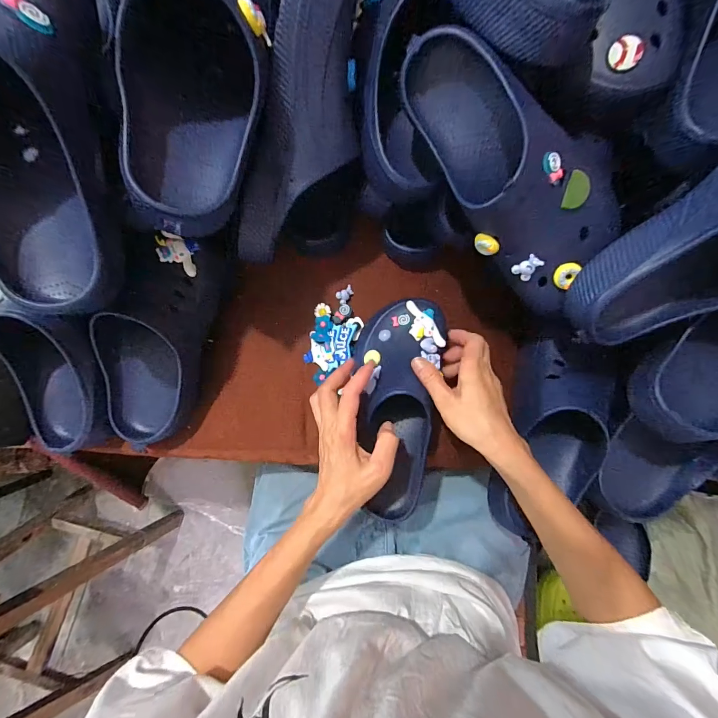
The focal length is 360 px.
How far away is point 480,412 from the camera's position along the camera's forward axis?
34.5 cm

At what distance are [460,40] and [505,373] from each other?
0.358 meters

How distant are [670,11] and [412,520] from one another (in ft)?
2.012

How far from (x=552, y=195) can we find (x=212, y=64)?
0.343 m

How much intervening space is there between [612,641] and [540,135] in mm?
439

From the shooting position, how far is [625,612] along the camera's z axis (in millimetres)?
317

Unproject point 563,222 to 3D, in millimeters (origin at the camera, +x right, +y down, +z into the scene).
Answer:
(181, -121, 322)

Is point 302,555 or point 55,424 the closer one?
point 302,555

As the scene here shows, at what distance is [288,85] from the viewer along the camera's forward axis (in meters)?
0.327

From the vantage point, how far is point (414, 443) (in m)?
0.437

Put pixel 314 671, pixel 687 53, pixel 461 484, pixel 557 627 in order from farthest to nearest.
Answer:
pixel 461 484 > pixel 557 627 > pixel 687 53 > pixel 314 671

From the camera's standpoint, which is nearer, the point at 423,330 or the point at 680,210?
the point at 680,210

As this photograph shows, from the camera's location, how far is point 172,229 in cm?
28.4

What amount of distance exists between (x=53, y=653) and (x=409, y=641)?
104.5cm

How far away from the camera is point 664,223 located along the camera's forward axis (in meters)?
0.292

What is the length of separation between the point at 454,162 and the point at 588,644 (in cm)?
46.2

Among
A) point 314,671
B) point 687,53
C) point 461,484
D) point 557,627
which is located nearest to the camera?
point 314,671

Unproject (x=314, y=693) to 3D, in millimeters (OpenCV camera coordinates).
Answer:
(-31, 234, 253)

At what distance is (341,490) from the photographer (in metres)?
0.344

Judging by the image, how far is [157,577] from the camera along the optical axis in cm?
103.9

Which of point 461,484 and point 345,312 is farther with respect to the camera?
point 461,484

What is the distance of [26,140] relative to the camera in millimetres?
288

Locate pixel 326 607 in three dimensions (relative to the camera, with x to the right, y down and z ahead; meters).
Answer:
(-0.037, 0.285, 0.415)
